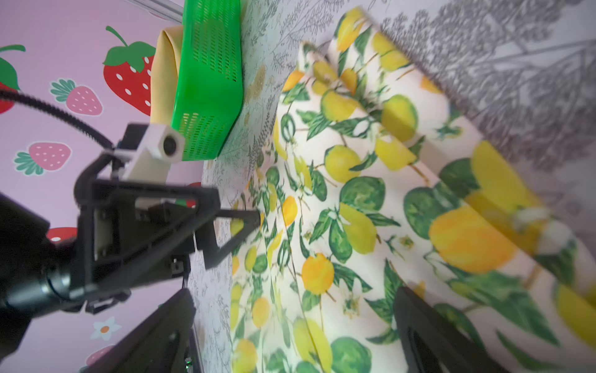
[request] If the robot turned its wrist camera as little as possible so that the lemon-print skirt just slipped out of view, would it turn left or right?
Options: right | left
[reply] left
[request] Turning the photo upside down by spinning it 180 degrees, on which side would the lemon-print skirt appear, right or left?
Options: right | left
[reply] left
